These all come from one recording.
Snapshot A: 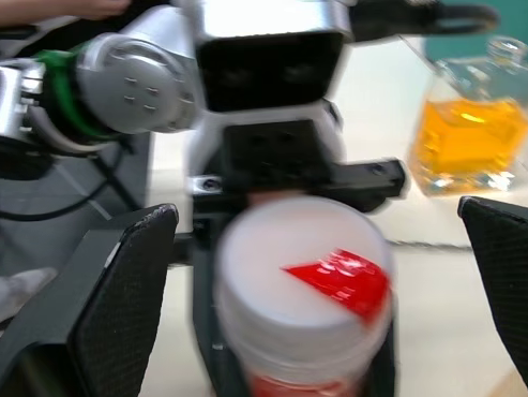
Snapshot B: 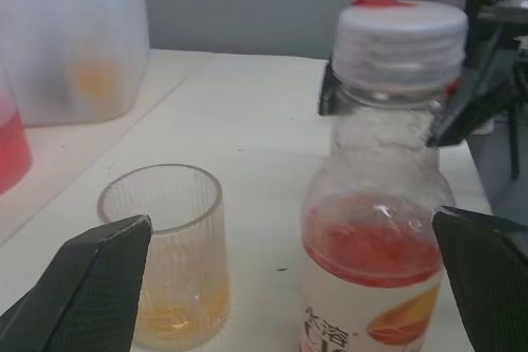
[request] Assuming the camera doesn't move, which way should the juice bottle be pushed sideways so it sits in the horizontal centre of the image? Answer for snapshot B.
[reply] Left.
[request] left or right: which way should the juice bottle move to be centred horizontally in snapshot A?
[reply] Left.
